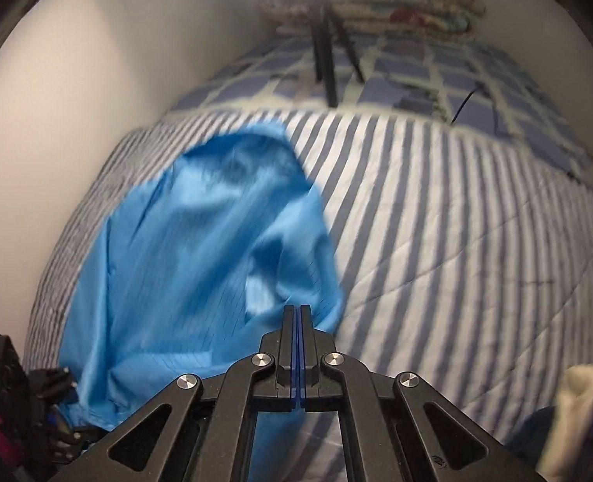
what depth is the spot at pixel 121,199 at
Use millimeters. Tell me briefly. Estimated at 298 mm.
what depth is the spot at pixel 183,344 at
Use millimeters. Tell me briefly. Estimated at 157 mm.
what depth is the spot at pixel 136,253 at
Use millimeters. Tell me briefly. Estimated at 196 mm.
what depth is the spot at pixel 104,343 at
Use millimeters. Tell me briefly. Estimated at 154 mm.
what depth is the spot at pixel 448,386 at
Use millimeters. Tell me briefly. Estimated at 117 mm.
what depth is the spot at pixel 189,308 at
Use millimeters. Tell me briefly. Estimated at 168 mm.
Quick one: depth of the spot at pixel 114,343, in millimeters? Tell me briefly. It's roughly 160 mm from the lens.
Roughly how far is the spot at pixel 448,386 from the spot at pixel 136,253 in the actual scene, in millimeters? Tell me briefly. I'd say 287 mm.
